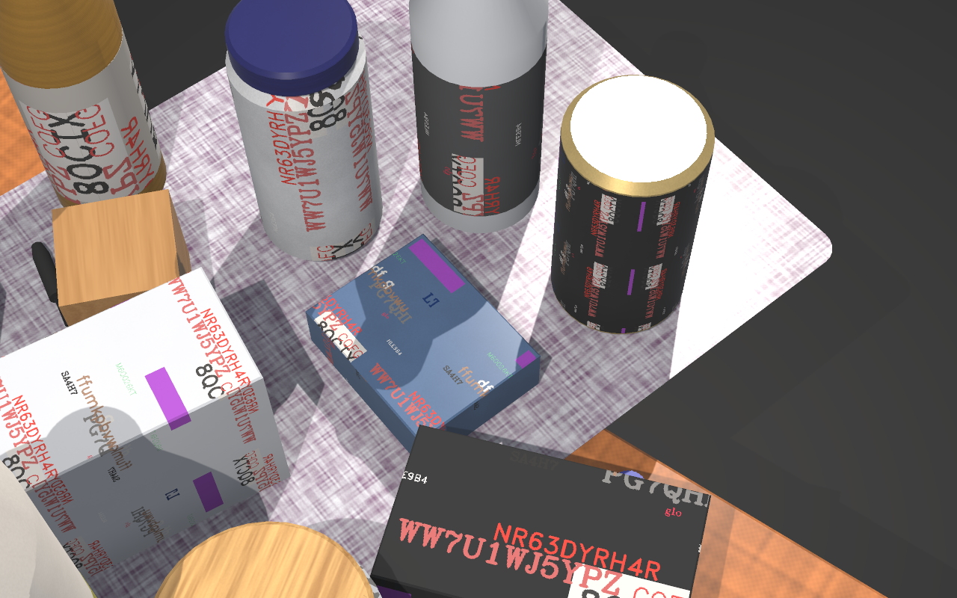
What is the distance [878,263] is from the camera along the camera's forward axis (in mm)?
1523

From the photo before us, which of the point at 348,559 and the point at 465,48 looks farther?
the point at 465,48

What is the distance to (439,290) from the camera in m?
0.673

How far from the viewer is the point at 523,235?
72.4cm

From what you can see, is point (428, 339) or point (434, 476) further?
point (428, 339)

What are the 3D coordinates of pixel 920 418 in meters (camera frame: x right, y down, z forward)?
(0.444, 0.120, 1.425)

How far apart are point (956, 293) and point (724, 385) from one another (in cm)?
27.8

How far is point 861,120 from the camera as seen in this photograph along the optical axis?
64.02 inches

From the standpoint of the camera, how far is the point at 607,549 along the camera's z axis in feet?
1.827

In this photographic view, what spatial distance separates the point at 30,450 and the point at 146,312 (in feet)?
0.241

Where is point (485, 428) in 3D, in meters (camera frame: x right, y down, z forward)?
(0.003, 0.061, 0.667)

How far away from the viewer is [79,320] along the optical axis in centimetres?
65.2

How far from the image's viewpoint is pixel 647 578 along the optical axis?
0.551 meters

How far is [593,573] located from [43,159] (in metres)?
0.345

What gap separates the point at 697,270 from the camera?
713 millimetres

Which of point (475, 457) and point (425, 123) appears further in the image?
point (425, 123)

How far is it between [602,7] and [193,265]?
1099 millimetres
